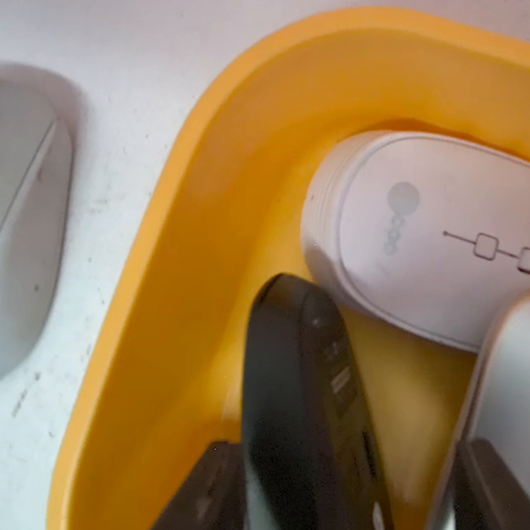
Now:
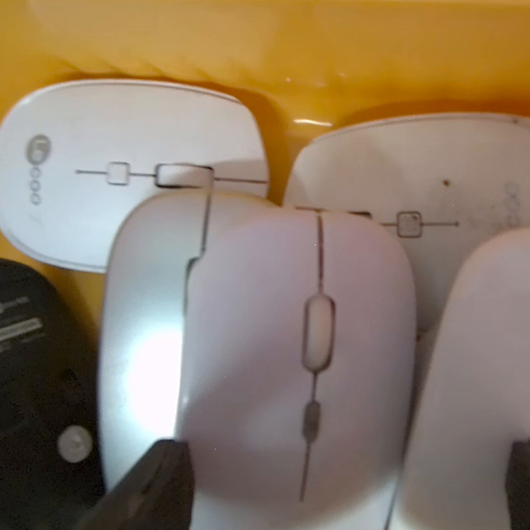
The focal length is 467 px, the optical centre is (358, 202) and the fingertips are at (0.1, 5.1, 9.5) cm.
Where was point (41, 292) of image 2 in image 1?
[345, 339]
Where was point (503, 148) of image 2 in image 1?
out of view
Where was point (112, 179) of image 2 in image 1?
[480, 251]
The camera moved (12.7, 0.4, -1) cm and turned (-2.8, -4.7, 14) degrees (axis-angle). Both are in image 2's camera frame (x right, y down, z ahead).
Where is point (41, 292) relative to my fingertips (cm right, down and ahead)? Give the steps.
In image 1: (345, 339)
Lens distortion: small
Without the rotation = (345, 339) rotated by (2.8, 4.7, -14) degrees = (413, 310)
Shift in x = 413 - 41 = 372 px
Pixels from centre = 413 - 358 = 55 px
Depth = (focal length × move right - pixels from centre × move ahead) / shift = (467 × 12.7 - 55 × (-1)) / 372 = (5930.9 - (-55)) / 372 = 5985.9 / 372 = 16.1 cm
Right of the camera ≈ -10.9 cm
Down from the camera ≈ 2.9 cm
Offset = (right, down, depth) - fingertips = (-10.9, 2.9, 16.1) - (0.1, 5.1, 9.5) = (-11.0, -2.2, 6.6) cm
Between the fingers? no
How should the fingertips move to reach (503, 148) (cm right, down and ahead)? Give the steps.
In image 1: out of view, so can't triangulate
Depth by eye ≈ 12.6 cm
Right of the camera ≈ 3.9 cm
Down from the camera ≈ -1.3 cm
Offset = (right, down, depth) - fingertips = (3.9, -1.3, 12.6) - (0.1, 5.1, 9.5) = (3.8, -6.4, 3.1) cm
Between the fingers? no
